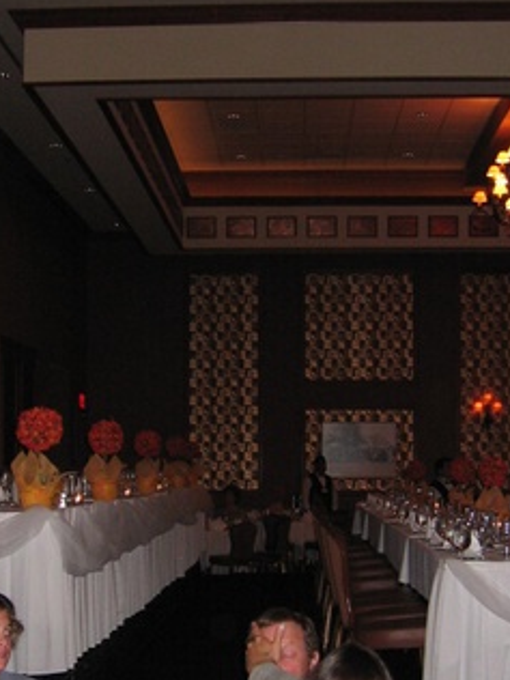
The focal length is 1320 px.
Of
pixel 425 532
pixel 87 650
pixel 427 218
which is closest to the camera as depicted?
pixel 87 650

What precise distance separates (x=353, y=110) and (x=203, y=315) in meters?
4.90

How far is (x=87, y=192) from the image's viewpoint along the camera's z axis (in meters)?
15.8

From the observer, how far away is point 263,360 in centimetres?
1829

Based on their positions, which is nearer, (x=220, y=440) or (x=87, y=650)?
(x=87, y=650)

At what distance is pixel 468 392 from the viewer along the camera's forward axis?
716 inches

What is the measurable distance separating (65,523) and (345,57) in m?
4.98

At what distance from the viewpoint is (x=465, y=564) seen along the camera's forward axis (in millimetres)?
6006

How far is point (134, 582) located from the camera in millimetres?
8623

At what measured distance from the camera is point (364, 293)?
18.4 meters

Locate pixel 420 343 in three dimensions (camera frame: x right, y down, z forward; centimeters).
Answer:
(228, 5, 1823)

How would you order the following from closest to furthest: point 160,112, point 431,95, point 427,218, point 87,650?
point 87,650, point 431,95, point 160,112, point 427,218

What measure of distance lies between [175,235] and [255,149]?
151 cm

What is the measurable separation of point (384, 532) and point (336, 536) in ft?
12.6

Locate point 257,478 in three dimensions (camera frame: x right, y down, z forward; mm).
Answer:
(31, 1915, 18082)

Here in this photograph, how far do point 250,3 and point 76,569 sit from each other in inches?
194

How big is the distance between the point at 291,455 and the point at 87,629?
1153 centimetres

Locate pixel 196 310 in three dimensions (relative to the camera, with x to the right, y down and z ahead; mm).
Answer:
(-812, -399, 18451)

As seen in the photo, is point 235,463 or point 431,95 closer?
point 431,95

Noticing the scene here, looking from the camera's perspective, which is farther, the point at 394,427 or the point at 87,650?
the point at 394,427

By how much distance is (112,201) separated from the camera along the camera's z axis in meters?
14.9

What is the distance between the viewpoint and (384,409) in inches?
717

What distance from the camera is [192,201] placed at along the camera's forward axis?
58.7ft
